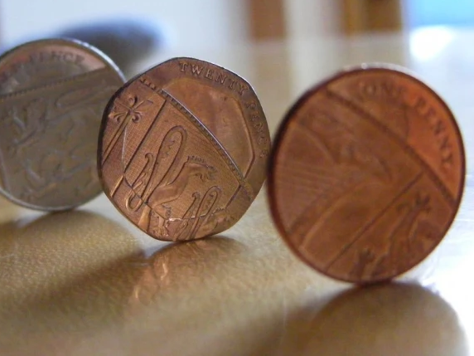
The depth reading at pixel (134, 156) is 11.1 centimetres.
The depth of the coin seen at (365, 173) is 9.8 centimetres.
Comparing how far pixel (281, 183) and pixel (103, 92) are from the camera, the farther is pixel (103, 92).
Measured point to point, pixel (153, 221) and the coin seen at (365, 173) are 2.5 centimetres apart.
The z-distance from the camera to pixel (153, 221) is 11.2 centimetres.
